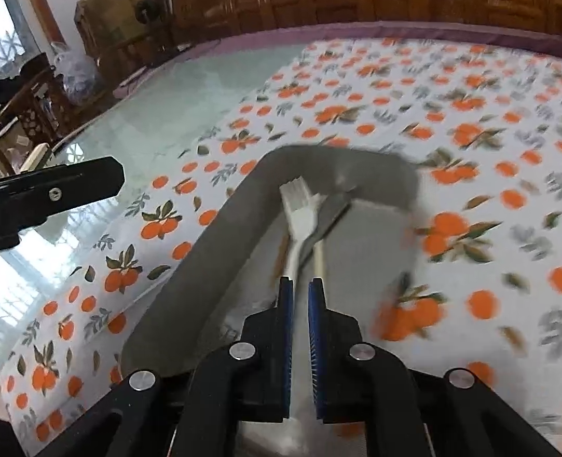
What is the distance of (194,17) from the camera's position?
4.929ft

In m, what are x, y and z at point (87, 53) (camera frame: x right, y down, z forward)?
(-1.268, -1.094, 1.549)

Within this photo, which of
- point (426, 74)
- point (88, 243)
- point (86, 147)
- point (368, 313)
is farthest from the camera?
point (86, 147)

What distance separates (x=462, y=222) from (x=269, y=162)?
15.8 centimetres

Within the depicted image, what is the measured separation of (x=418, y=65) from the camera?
0.409 m

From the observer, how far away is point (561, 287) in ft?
0.497

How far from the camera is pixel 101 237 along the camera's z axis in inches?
13.44

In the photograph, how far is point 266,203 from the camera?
260 mm

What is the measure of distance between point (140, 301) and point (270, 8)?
145.2cm

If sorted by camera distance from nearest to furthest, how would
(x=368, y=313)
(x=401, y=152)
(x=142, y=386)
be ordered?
(x=142, y=386) < (x=368, y=313) < (x=401, y=152)

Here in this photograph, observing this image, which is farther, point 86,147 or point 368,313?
point 86,147

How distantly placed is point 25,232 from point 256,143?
459mm

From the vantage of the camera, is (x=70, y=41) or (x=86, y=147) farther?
(x=70, y=41)

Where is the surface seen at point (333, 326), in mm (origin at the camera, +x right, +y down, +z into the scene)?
(16, 30, 95)

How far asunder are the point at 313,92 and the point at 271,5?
1.152m

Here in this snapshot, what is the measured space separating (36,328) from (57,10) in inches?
86.44

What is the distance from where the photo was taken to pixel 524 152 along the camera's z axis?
9.35 inches

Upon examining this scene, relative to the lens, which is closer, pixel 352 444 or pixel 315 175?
pixel 352 444

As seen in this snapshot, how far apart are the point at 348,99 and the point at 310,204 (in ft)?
0.714

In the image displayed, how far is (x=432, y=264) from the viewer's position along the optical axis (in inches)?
7.98

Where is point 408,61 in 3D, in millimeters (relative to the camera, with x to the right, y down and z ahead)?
(199, -263, 427)

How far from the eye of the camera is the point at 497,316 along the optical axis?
0.529ft

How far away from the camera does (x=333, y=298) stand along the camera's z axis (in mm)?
207
